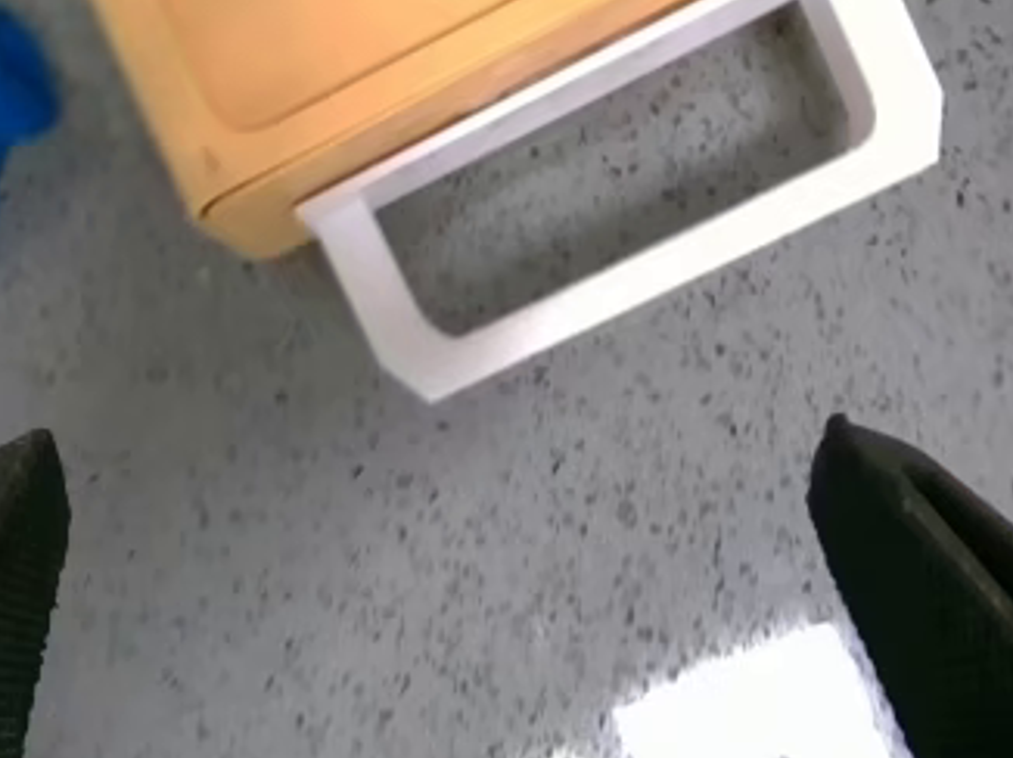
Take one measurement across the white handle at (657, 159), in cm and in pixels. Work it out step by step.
Real span ≈ 14.6 cm
Endpoints: (354, 311), (916, 31)
Span in the image = √((916 − 354)² + (311 − 31)²) = 628 px
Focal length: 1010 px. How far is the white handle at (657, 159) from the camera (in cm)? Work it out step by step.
Distance from the camera = focal length × real span / span in the image = 1010 × 14.6 / 628 = 23.5 cm
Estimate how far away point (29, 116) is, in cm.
27.4
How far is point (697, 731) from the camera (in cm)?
29.1
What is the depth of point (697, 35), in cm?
23.9
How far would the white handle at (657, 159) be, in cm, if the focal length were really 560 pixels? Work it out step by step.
Distance from the camera = focal length × real span / span in the image = 560 × 14.6 / 628 = 13.0 cm
